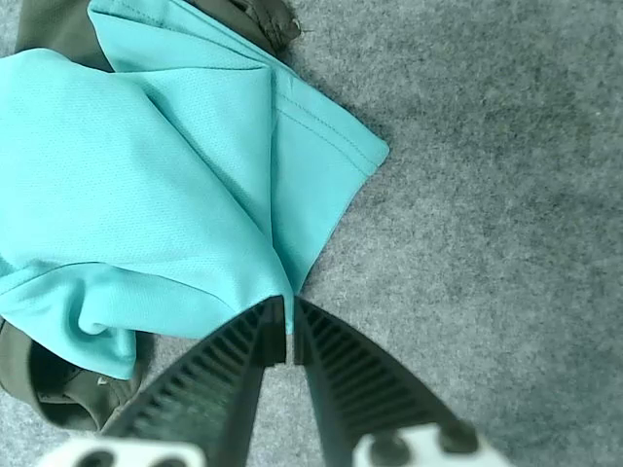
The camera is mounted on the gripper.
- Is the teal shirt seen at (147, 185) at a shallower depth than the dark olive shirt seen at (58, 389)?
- Yes
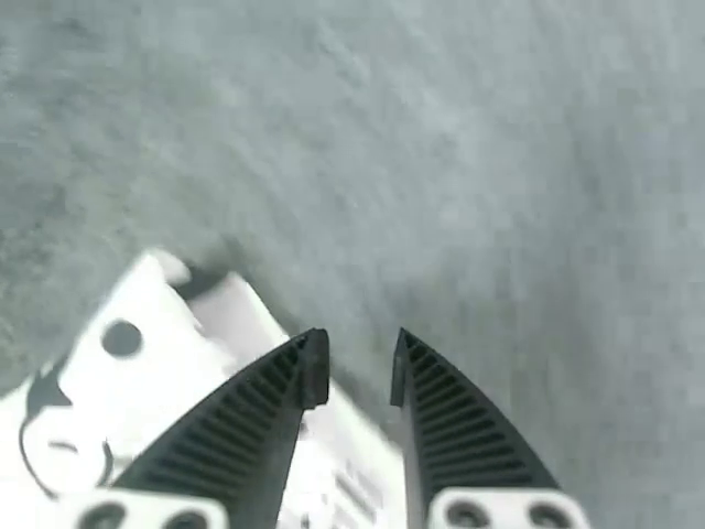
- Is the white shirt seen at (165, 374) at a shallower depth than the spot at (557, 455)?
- Yes
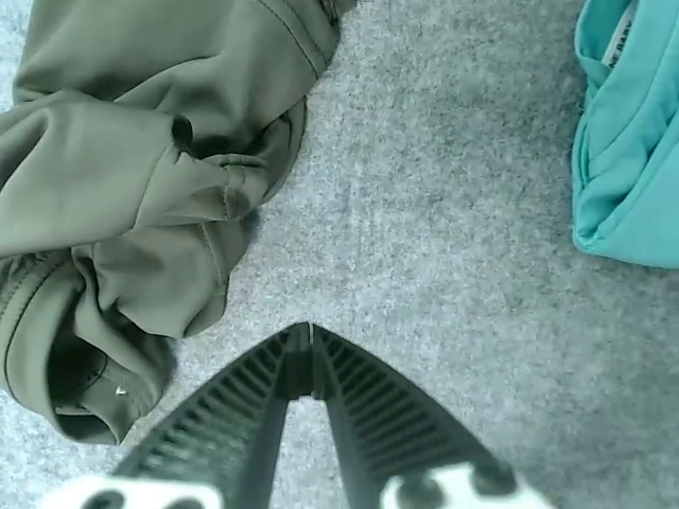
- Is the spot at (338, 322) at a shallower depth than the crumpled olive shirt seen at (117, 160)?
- No
